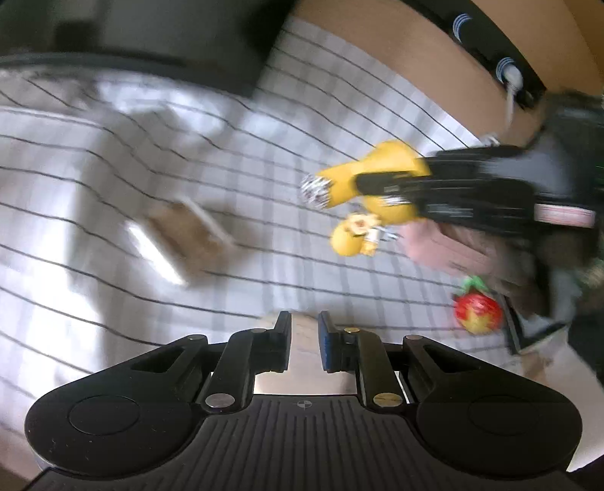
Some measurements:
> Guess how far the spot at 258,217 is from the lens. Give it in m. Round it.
It's 0.32 m away.
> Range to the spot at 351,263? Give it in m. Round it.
0.34 m, roughly.
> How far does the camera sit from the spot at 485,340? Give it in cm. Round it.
Its depth is about 38 cm.
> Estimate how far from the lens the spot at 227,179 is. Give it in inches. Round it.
13 in, roughly.
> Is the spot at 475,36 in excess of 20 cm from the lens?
Yes.
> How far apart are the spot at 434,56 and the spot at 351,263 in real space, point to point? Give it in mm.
I get 386 mm.
